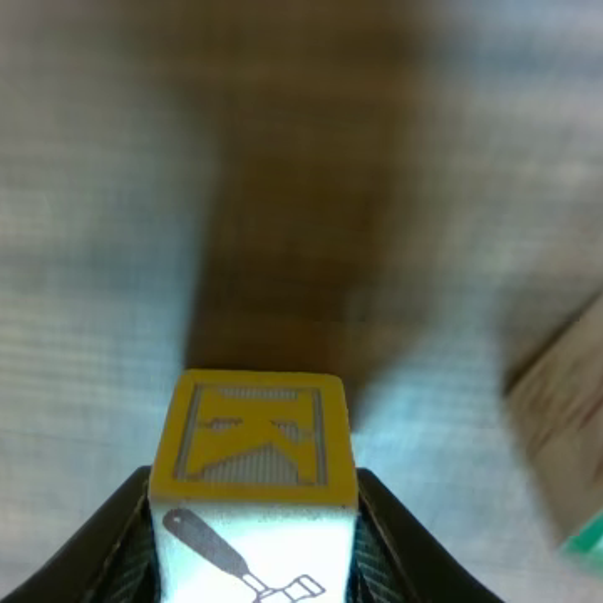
From the viewpoint of this photo, the yellow block at column 255, row 438 is 0.083m away.
Measured across, the yellow block at column 255, row 438 comes to 0.029m.
